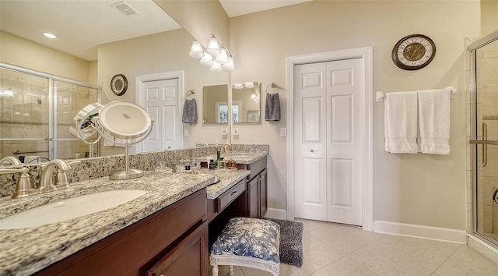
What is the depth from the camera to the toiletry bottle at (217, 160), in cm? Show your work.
Opposite edges: (218, 150), (217, 167)
Physical size across the line of sight ~ 16.2 cm
Size in pixels = sqrt((218 - 217)**2 + (167 - 150)**2) = 17 px
Focal length ~ 190 px
Distance = focal length * physical size / size in pixels = 190 * 16.2 / 17 = 181.1 cm
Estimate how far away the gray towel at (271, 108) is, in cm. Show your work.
Opposite edges: (273, 93), (273, 121)
Physical size across the line of sight ~ 35.4 cm
Size in pixels = 121 - 93 = 28 px
Distance = focal length * physical size / size in pixels = 190 * 35.4 / 28 = 240.2 cm
